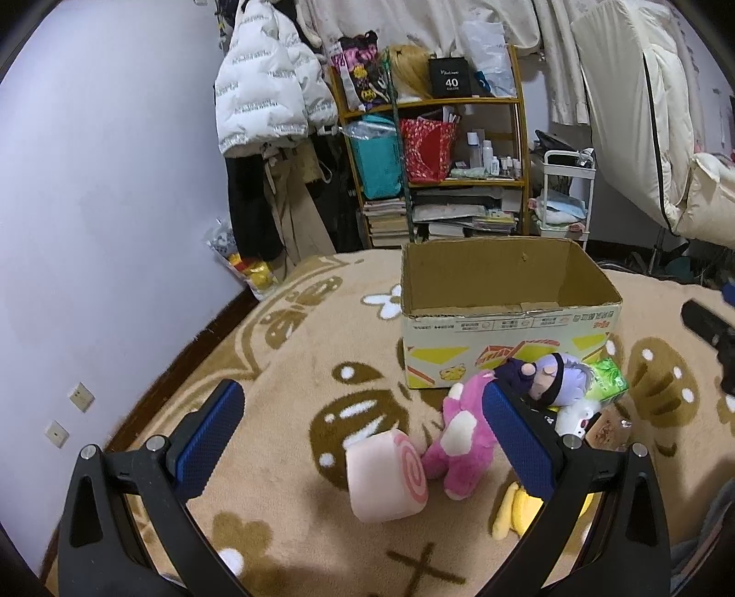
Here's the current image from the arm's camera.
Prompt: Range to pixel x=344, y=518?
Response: ~20.6 centimetres

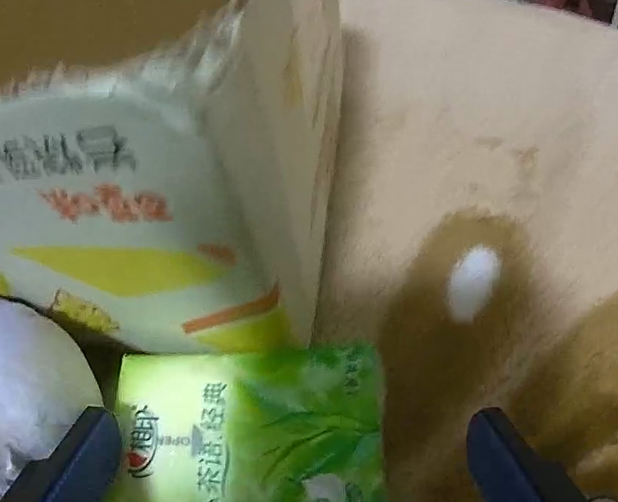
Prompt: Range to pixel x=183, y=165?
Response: ~6.6 centimetres

